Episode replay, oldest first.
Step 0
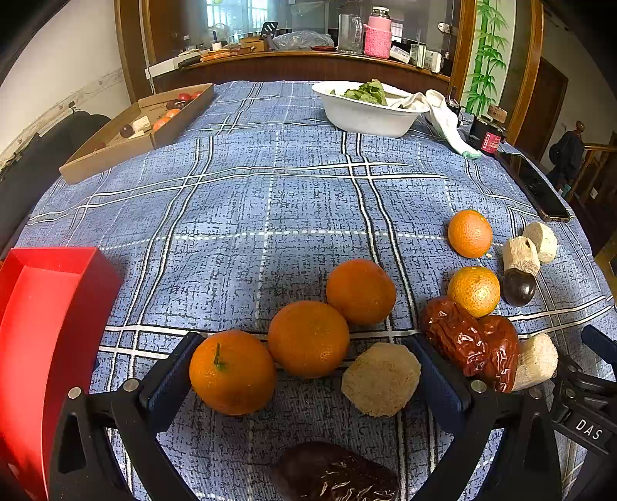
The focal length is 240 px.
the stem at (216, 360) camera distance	7.6 centimeters
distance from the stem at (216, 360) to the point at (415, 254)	12.9 centimeters
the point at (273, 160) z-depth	20.4 centimeters
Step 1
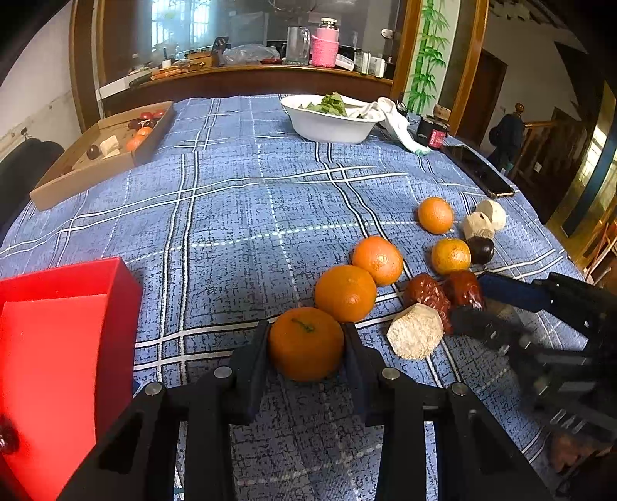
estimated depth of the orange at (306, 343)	9.5 centimeters
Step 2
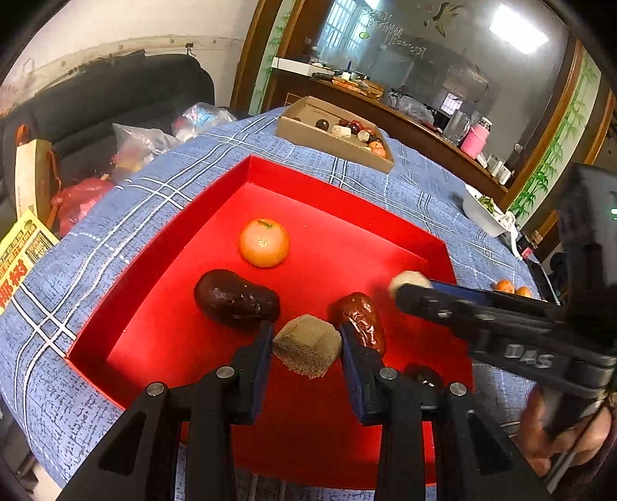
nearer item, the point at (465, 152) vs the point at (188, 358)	The point at (188, 358)
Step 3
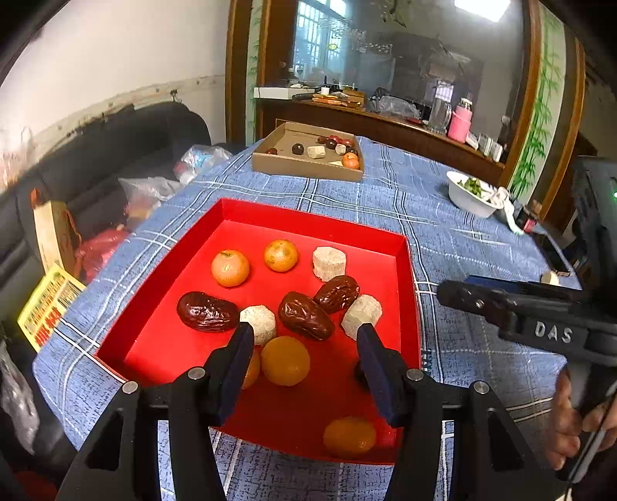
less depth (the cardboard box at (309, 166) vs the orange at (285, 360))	The orange
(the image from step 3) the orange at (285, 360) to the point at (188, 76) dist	157.7 centimeters
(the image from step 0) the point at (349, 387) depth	8.5 centimeters
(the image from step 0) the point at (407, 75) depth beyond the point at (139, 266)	33.8 centimeters
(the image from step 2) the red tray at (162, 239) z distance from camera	12.5 centimeters
